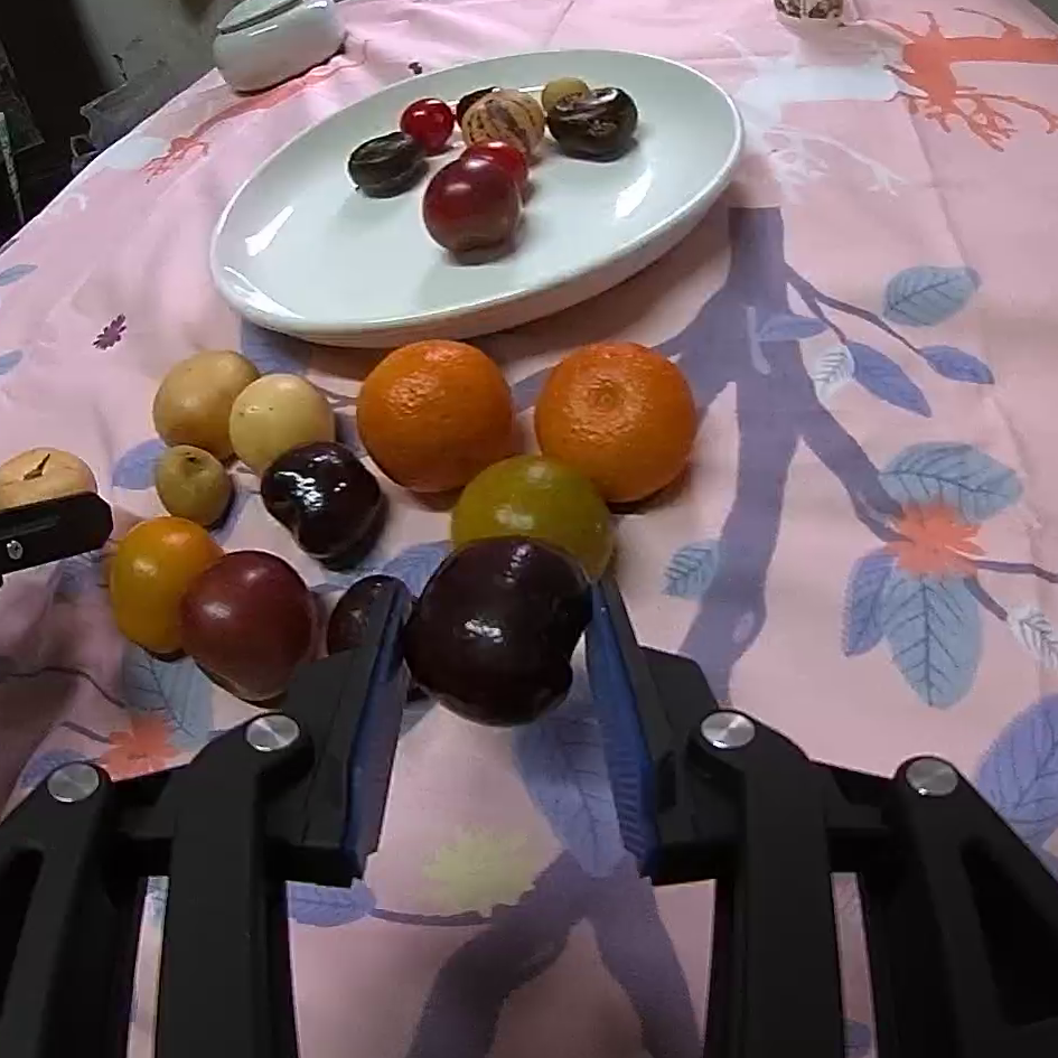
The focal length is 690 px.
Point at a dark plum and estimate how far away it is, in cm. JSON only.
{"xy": [497, 628], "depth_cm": 10.8}
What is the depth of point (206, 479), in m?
0.217
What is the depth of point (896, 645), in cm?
14.0
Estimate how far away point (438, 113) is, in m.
0.349
